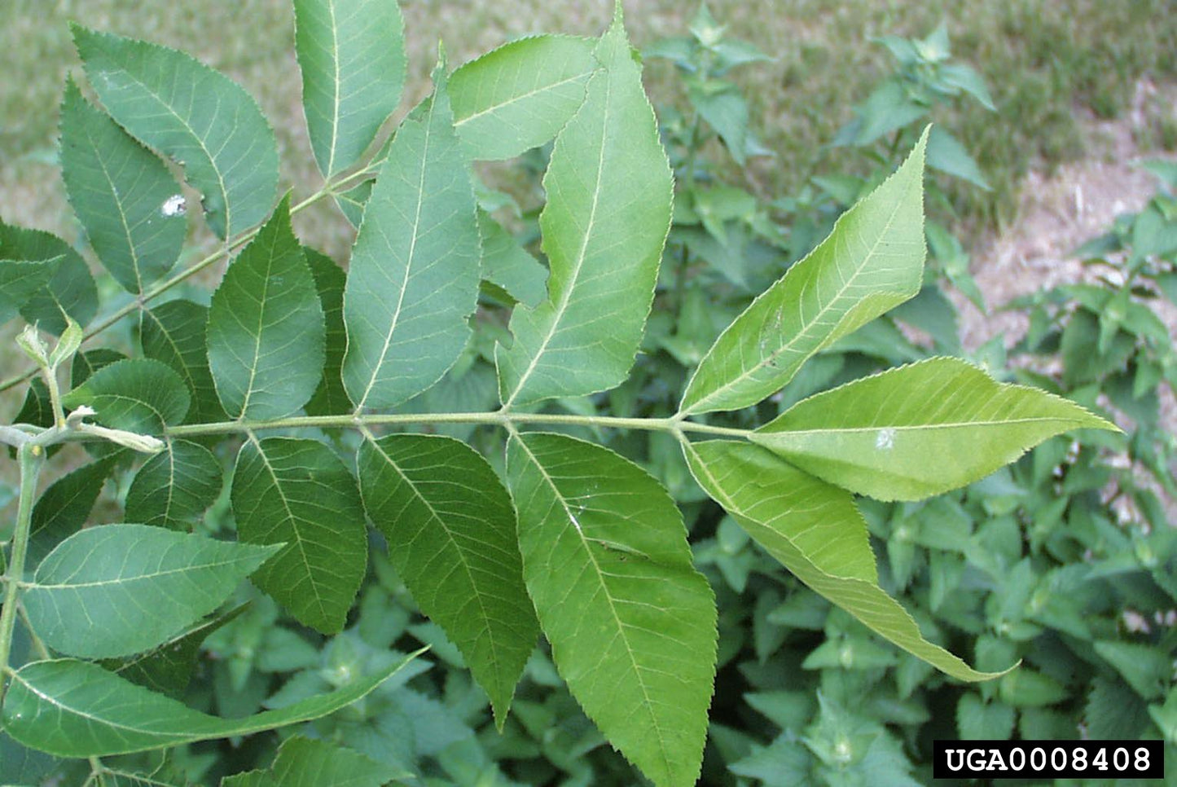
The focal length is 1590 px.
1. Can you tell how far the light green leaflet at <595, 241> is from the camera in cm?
approx. 41.2cm
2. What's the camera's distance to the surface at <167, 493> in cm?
approx. 44.9cm
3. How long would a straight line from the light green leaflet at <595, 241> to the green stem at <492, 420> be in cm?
approx. 5.4cm
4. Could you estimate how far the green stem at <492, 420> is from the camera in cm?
approx. 41.6cm
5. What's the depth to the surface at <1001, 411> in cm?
approx. 37.9cm
